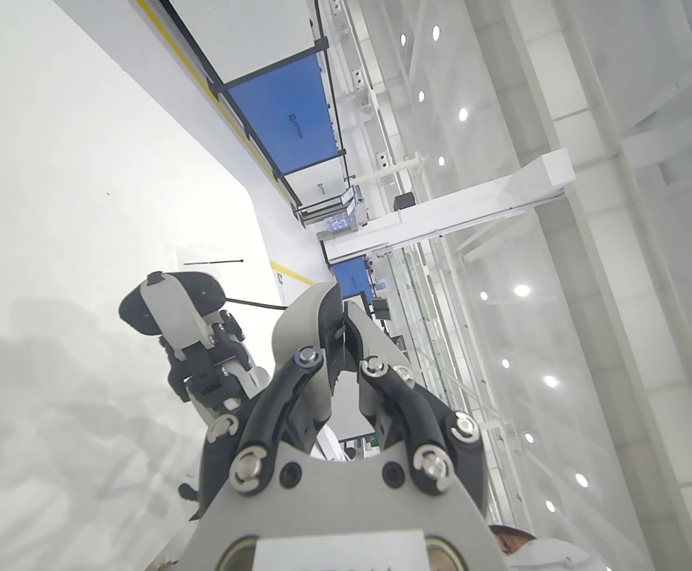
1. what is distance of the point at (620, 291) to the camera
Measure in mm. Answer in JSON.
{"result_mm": 2235}
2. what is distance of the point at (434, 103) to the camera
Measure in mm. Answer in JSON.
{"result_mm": 4044}
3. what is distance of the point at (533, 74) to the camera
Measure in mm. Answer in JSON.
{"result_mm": 2318}
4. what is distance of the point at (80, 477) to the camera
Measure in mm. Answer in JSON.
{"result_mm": 173}
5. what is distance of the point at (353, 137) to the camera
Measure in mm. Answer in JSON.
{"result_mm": 4571}
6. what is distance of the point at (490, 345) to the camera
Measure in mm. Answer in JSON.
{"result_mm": 4510}
